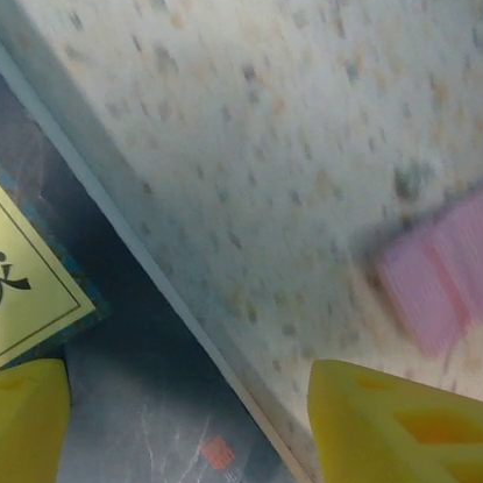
For the jaws to point directly at the pink strap, the camera frame direction is up.
To be in line with the pink strap, the fingertips should slide 6.3 cm to the right.
Moving straight along its axis, the tool tip reaches the level of the pink strap after 1.4 cm.
